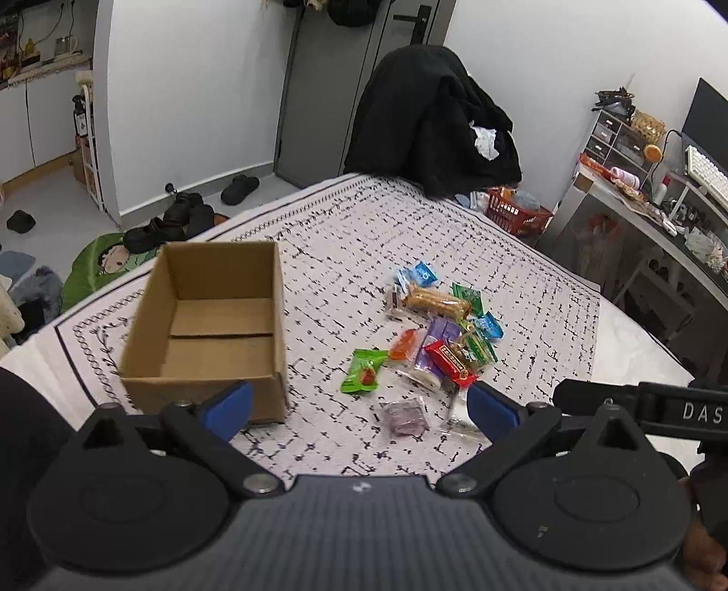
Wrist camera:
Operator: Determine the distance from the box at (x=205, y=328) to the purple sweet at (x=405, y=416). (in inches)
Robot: roughly 10.2 inches
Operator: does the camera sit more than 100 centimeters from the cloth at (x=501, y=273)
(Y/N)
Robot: N
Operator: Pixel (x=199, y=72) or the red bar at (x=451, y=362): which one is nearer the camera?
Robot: the red bar at (x=451, y=362)
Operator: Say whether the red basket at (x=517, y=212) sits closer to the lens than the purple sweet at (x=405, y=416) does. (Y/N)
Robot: N
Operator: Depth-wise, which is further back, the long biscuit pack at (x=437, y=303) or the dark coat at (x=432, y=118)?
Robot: the dark coat
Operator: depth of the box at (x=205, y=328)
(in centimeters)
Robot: roughly 38.9 centimeters
